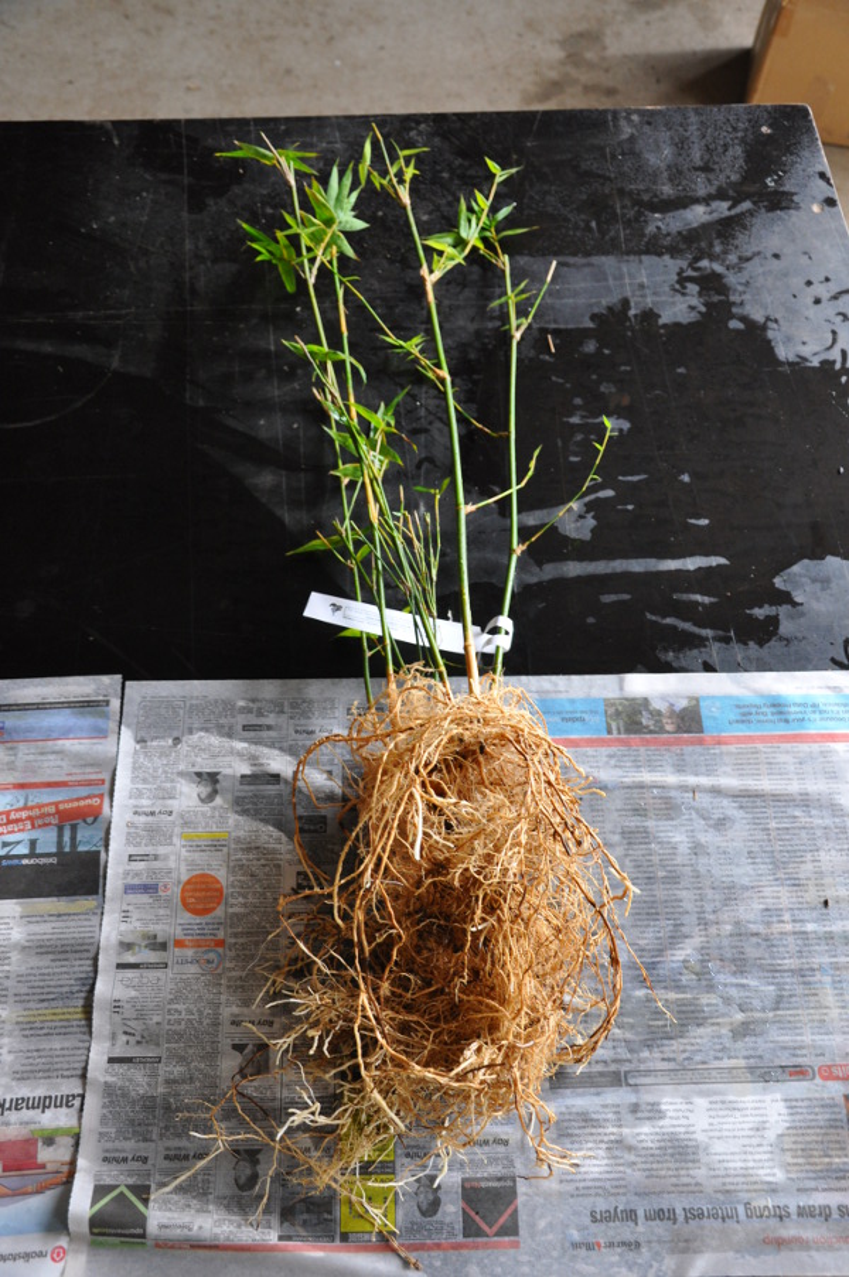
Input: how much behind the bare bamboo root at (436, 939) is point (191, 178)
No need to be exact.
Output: Just about 24 cm.
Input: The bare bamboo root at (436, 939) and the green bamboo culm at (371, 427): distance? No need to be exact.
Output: approx 40 cm
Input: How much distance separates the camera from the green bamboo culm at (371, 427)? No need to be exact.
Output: It's roughly 110 cm from the lens.
